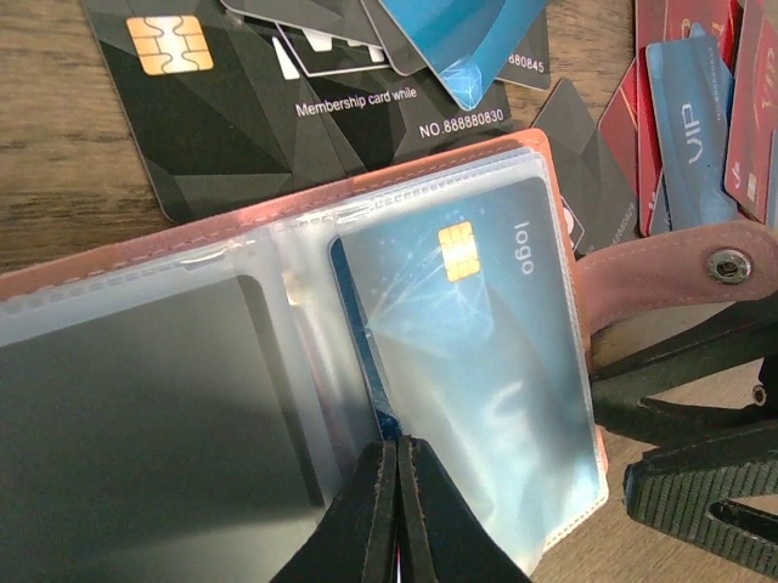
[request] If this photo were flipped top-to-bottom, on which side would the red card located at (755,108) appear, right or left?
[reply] right
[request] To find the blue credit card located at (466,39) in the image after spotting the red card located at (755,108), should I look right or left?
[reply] left
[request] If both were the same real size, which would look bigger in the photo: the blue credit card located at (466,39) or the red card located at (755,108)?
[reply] the blue credit card
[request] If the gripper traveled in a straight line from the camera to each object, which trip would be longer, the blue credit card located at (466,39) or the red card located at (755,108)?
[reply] the red card
